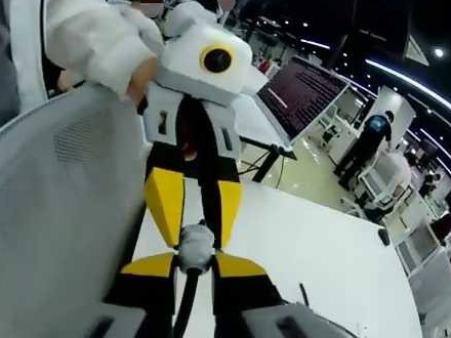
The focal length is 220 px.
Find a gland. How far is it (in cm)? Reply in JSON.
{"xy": [196, 246], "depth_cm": 11.8}
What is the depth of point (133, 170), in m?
0.38
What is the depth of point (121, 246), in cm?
32.5
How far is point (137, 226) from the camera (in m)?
0.39
